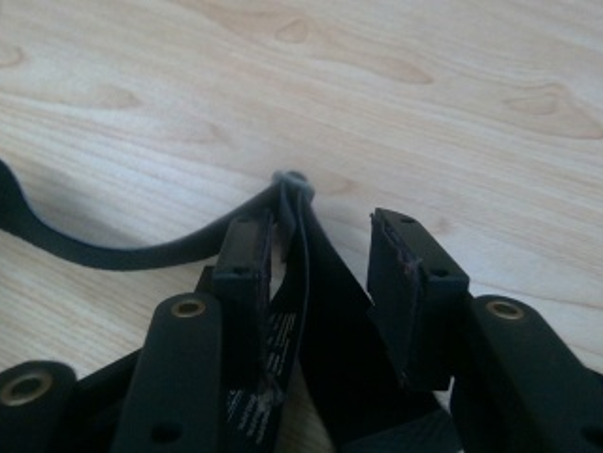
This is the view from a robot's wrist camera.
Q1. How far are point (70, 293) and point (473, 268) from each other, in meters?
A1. 0.123

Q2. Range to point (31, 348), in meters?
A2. 0.110

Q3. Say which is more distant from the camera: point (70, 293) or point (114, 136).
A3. point (114, 136)

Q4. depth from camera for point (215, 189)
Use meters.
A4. 0.134

